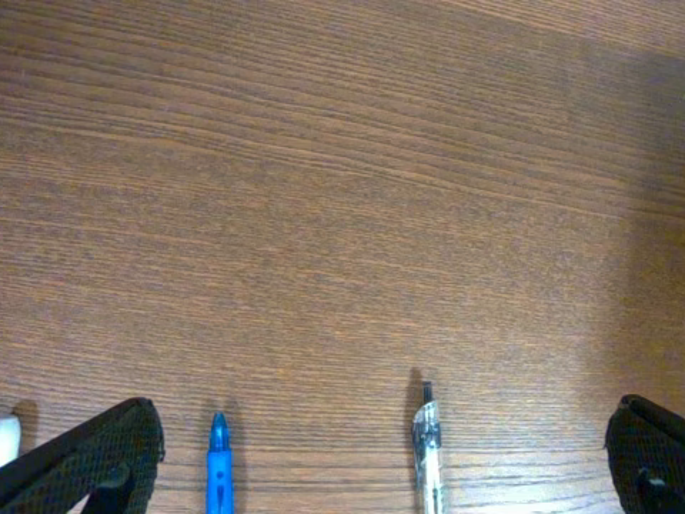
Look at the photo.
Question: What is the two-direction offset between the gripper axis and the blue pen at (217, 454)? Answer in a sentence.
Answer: It's 8.0 centimetres to the left and 10.3 centimetres down.

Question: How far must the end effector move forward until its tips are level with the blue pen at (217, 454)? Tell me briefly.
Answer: Roughly 8.1 centimetres ahead of the tips.

